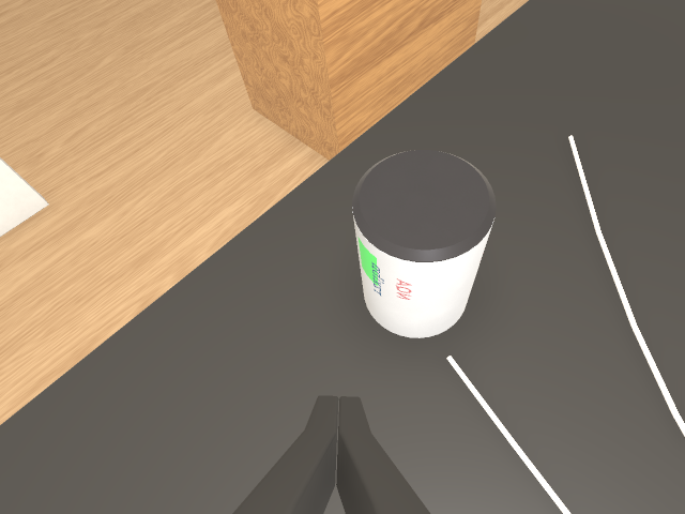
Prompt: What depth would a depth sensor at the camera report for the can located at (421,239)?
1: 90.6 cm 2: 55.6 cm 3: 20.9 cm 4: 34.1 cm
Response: 3

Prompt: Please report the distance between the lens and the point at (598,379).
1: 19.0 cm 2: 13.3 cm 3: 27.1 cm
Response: 3

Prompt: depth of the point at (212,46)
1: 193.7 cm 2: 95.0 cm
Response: 1

